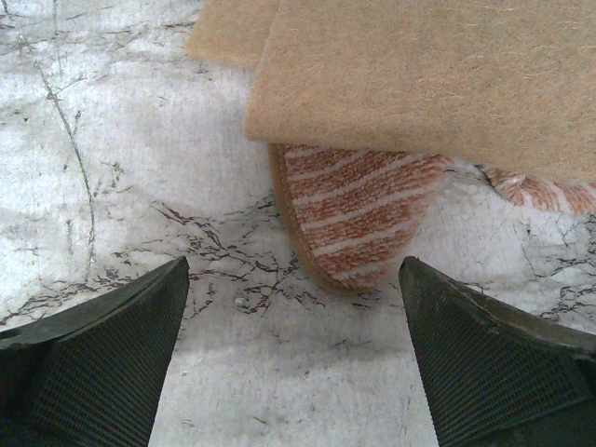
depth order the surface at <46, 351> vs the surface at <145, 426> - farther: surface at <145, 426>
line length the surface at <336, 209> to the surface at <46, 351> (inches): 5.1
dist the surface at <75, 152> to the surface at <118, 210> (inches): 1.6
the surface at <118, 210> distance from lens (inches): 7.2
